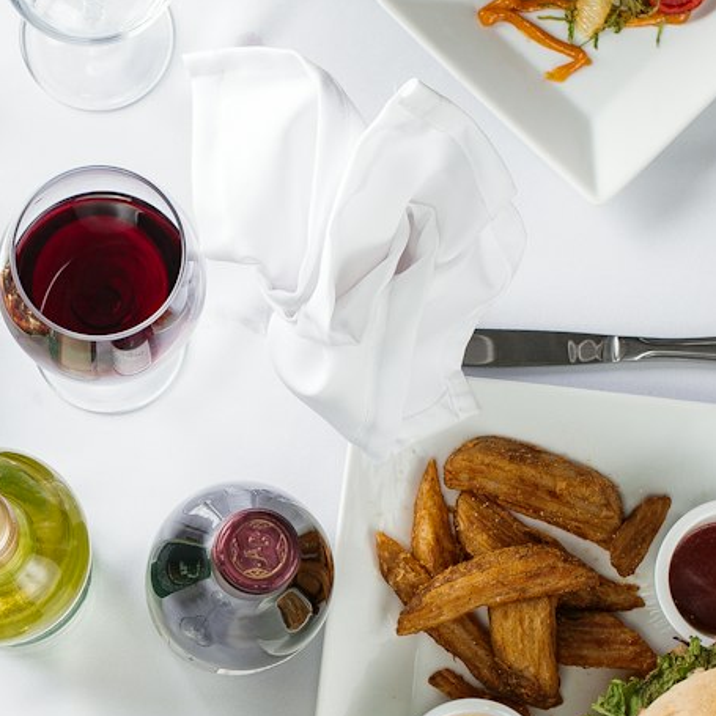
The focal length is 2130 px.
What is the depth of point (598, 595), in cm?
100.8
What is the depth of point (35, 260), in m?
0.98
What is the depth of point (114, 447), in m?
1.05
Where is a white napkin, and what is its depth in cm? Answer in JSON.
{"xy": [353, 235], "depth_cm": 88.6}
